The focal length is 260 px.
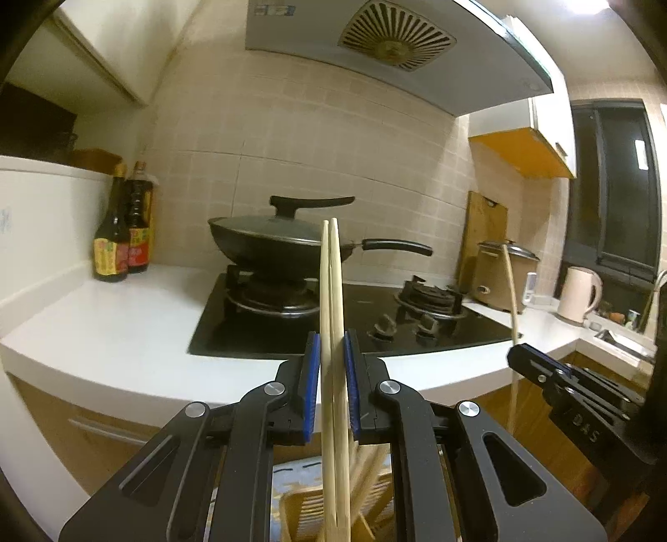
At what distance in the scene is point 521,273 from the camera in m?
0.728

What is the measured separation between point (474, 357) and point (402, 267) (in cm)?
58.2

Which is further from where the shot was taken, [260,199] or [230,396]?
[260,199]

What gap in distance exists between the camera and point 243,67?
594 mm

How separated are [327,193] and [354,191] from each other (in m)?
0.098

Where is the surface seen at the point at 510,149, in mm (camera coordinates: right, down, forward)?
(804, -578, 854)

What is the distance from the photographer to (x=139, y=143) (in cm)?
54.7

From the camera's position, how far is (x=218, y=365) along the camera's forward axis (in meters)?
0.277

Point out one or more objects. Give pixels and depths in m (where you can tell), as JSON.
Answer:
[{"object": "kettle", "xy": [580, 292]}, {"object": "lidded black wok", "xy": [284, 238], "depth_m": 0.394}, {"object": "black gas hob", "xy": [459, 334], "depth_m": 0.498}, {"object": "yellow slotted utensil basket", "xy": [300, 513]}, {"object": "white counter", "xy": [125, 325], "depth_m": 0.294}]

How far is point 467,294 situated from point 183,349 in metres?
1.006

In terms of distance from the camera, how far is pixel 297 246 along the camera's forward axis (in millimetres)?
403

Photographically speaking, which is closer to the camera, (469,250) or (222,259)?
(222,259)

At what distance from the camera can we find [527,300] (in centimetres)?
74.8

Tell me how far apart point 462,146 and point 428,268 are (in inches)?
22.51

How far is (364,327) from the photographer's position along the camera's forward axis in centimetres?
46.7

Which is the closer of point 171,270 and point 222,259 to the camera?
point 171,270

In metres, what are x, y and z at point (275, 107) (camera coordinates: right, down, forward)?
(-0.183, -0.537, 0.671)

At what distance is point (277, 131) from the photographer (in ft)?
2.283
